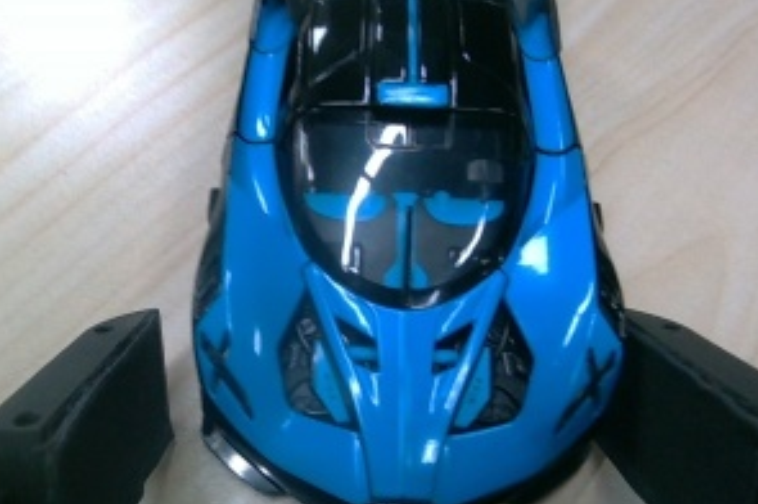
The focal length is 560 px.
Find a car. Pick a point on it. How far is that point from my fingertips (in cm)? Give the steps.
Where the fingertips would meet: pixel (371, 340), depth ≈ 11.4 cm
Car: pixel (409, 317), depth ≈ 7.5 cm
Ahead = object depth − fingertip depth = 7.5 − 11.4 = -3.9 cm
Right of the fingertips ≈ 0.2 cm
Down from the fingertips ≈ -0.6 cm
Total distance = √(ahead² + right² + down²) = √((-3.9)² + 0.2² + (-0.6)²) = 4.0 cm
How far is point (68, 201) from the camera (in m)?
0.123
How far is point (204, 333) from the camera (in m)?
0.077
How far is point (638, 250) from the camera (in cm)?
11.9
